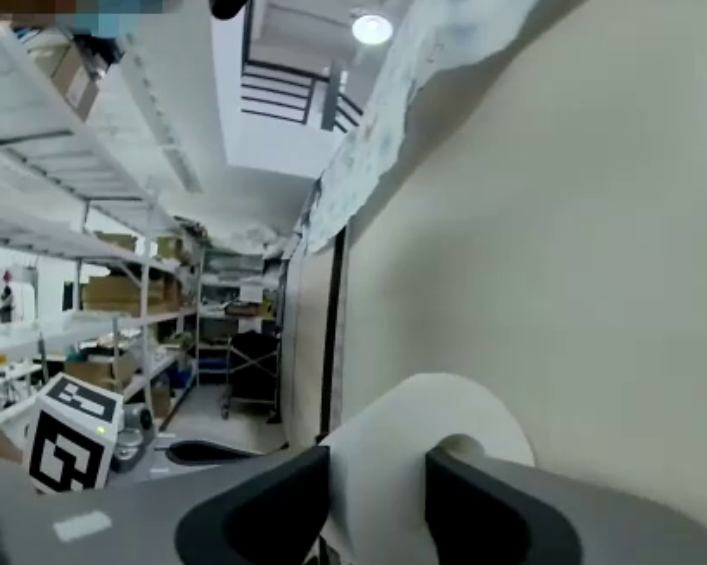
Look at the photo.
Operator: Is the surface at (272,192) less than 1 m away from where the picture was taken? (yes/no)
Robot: no
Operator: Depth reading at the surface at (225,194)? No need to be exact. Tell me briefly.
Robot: Roughly 3.1 m from the viewpoint.
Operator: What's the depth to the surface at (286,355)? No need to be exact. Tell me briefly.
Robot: Close to 2.1 m.
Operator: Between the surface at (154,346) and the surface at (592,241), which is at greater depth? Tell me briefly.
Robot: That would be the surface at (154,346).
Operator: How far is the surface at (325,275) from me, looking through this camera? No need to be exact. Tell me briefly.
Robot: Maybe 0.9 m.
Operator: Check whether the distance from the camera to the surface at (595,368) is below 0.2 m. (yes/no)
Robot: yes
